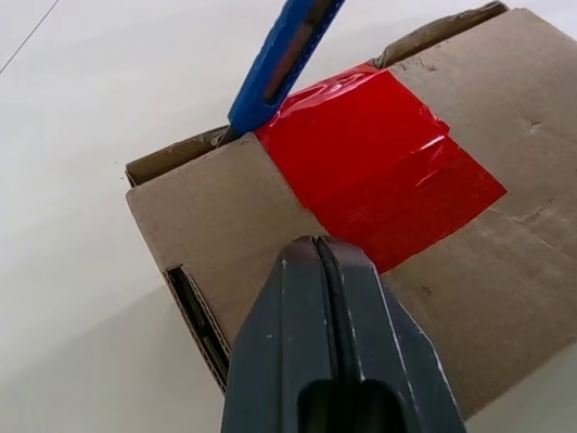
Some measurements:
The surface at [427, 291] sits 3.9 inches from the camera.
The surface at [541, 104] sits 5.0 inches from the camera.
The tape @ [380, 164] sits 4.6 inches from the camera.
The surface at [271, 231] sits 4.3 inches from the camera.
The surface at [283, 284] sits 2.8 inches from the camera.
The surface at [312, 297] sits 2.6 inches from the camera.
